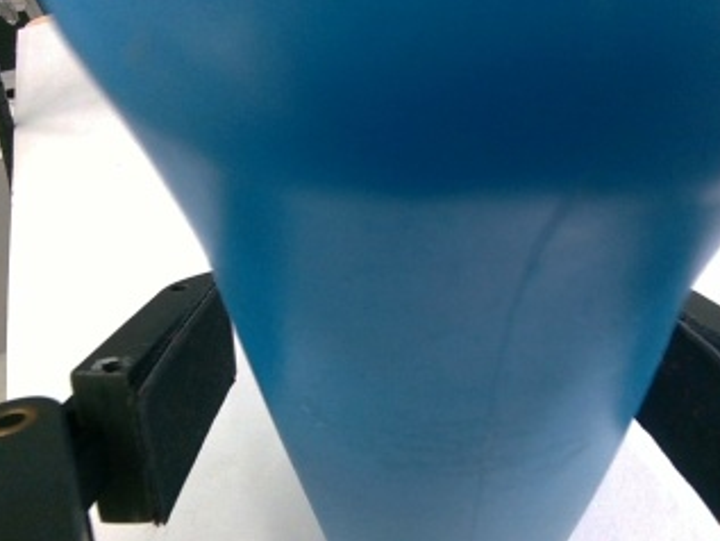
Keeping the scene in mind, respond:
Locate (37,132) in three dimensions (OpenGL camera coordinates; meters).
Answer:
(-0.209, 0.089, -0.323)

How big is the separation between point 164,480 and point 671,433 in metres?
0.08

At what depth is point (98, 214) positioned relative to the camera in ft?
0.86

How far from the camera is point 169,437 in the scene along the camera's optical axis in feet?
0.23

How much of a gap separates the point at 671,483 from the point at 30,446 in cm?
16.9

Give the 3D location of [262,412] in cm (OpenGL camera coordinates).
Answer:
(-3.5, -5.1, -17.8)

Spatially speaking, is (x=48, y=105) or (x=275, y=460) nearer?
(x=275, y=460)

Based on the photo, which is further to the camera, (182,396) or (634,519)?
(634,519)

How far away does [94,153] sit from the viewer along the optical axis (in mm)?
301

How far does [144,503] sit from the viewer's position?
0.07 m

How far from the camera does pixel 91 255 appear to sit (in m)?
0.24

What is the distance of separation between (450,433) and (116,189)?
25.9 centimetres

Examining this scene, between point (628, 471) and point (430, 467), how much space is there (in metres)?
0.11

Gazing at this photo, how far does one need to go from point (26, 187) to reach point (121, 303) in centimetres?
12.5

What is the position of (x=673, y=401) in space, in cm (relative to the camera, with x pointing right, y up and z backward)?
(5.1, -2.1, -7.9)

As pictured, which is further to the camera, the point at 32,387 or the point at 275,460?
the point at 32,387

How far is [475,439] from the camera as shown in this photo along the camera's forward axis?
0.07 metres

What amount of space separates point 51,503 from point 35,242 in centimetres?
24.6

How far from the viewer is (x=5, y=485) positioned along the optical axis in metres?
0.05

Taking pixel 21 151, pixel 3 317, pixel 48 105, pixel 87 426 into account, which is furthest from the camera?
pixel 3 317

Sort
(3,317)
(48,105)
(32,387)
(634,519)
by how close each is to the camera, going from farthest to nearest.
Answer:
(3,317), (48,105), (32,387), (634,519)

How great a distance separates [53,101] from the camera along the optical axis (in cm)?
35.2

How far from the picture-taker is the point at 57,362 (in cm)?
20.0
